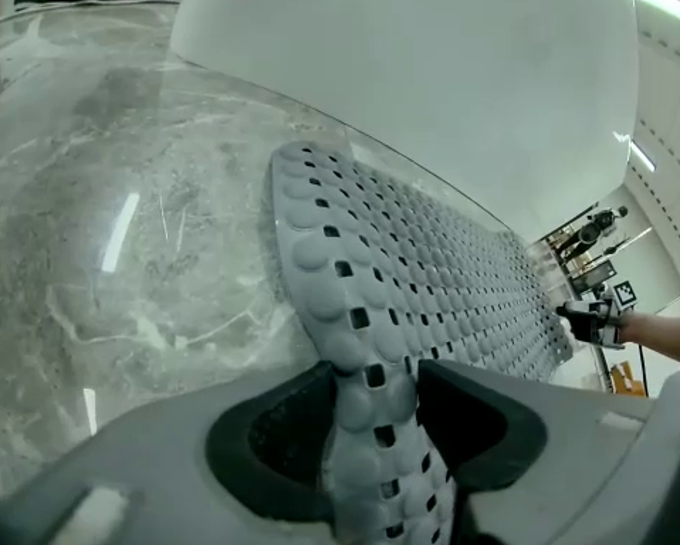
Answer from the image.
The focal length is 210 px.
[request] What's the range from the camera to the bath mat near (396, 271) (centimetres)? Just the number. (Use 'absent' if it's out of view.)
[reply] 14.0
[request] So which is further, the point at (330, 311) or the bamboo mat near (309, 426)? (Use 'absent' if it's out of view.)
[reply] absent
